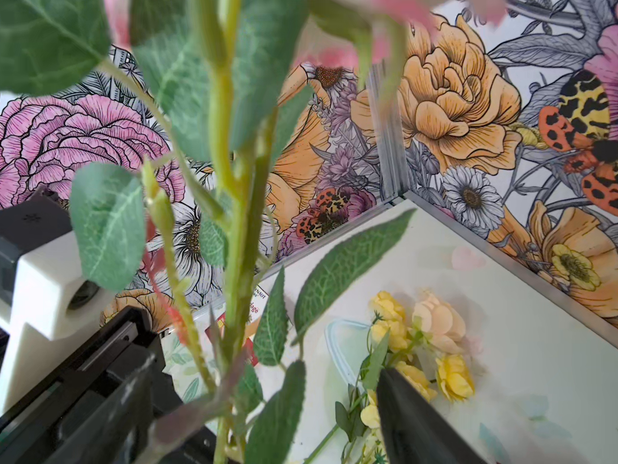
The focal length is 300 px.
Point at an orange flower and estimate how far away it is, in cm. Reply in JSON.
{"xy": [458, 104], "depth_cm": 44.6}
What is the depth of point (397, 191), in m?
0.698
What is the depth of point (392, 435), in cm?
8.2
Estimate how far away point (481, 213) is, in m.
0.505
